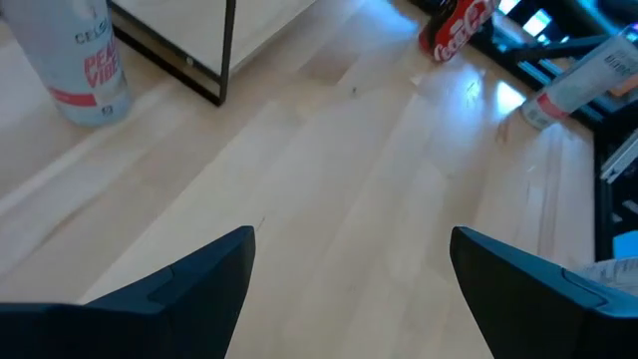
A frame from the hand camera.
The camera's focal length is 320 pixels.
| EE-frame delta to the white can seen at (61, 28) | left by 0.173 m, then up by 0.078 m, then forward by 0.123 m |
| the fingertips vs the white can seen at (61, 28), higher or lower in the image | lower |
